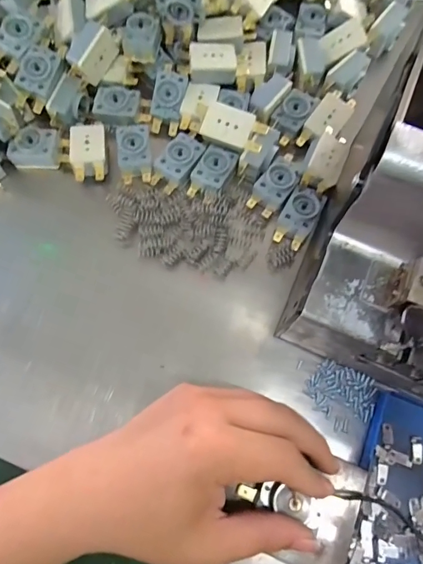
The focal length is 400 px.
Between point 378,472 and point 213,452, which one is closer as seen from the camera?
point 213,452

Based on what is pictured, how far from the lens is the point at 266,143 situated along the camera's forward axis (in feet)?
1.039

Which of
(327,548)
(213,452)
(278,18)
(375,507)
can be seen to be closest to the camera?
(213,452)

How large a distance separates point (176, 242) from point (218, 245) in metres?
0.033

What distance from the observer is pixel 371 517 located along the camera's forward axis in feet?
0.826

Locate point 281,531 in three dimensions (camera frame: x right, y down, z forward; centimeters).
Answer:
(3.8, 13.4, 21.5)

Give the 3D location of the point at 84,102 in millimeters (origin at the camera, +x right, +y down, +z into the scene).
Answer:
(-107, -151, 338)

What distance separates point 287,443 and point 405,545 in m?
0.119

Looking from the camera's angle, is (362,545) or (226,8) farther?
(226,8)

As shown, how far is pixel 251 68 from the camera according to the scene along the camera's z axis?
13.50 inches

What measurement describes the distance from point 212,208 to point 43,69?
0.575 feet

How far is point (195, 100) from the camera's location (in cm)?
33.2

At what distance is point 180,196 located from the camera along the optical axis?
1.063ft

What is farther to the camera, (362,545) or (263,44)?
(263,44)

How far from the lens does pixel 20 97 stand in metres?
0.326

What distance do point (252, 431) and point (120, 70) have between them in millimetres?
312

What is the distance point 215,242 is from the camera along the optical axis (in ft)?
1.012

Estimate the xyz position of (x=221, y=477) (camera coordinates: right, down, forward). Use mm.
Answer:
(5, 94, 193)

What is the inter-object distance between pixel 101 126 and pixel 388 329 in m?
0.266

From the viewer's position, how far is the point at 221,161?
0.316 meters

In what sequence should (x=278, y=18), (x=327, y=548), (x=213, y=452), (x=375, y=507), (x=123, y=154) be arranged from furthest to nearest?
(x=278, y=18), (x=123, y=154), (x=375, y=507), (x=327, y=548), (x=213, y=452)

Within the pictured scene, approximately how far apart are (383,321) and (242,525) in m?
0.132

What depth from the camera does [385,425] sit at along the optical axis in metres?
0.272
